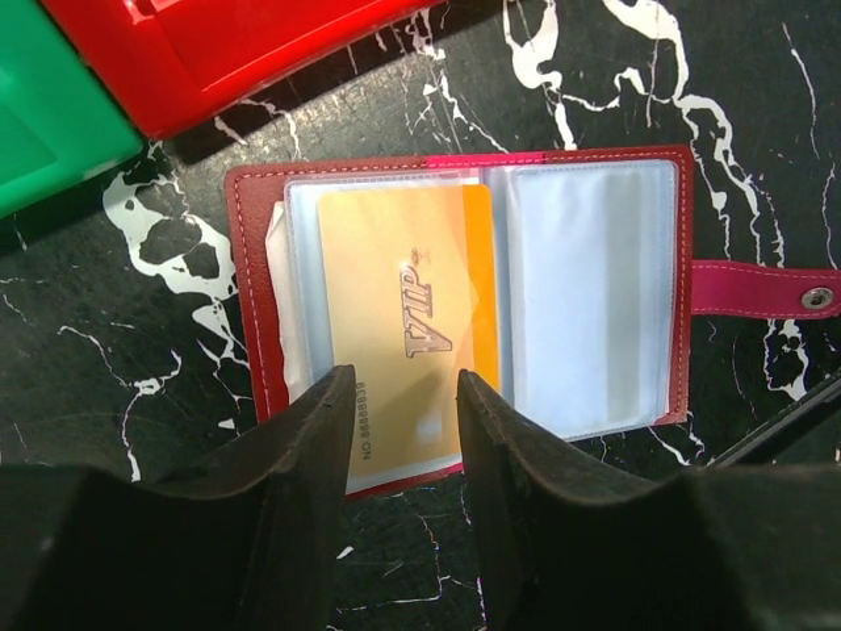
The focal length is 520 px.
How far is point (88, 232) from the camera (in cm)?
14.0
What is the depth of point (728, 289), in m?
0.190
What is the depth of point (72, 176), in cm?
11.0
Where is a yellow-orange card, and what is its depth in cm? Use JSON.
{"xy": [408, 250], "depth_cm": 15.3}
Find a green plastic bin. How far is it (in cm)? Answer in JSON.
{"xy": [66, 132], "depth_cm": 10.2}
